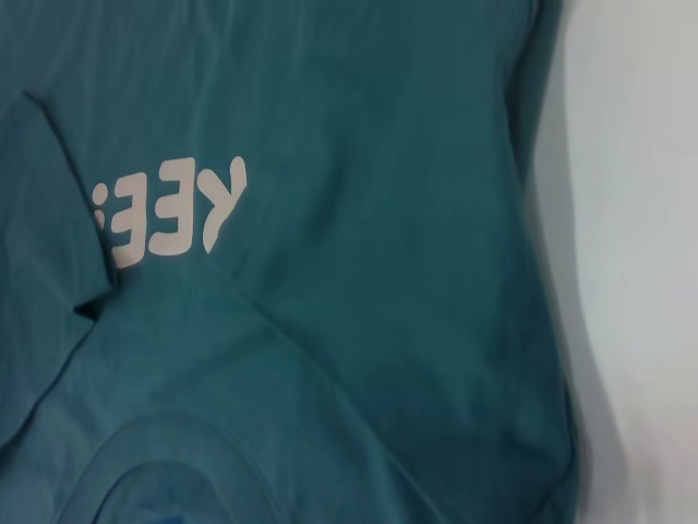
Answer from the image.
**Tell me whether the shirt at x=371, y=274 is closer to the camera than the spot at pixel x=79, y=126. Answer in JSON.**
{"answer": true}

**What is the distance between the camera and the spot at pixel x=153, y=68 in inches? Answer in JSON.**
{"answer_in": 15.5}

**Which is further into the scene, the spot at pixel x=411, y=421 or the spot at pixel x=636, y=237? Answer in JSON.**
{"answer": "spot at pixel x=411, y=421"}

